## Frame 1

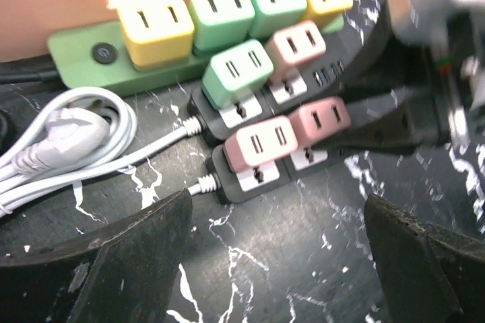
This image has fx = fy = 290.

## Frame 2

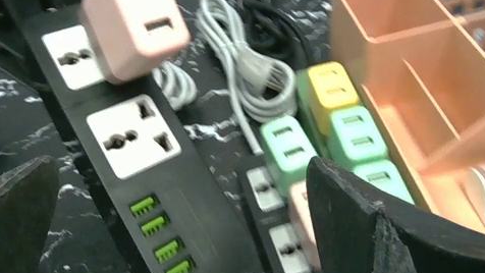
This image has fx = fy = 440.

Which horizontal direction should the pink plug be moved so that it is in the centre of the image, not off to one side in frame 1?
left
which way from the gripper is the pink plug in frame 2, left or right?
left
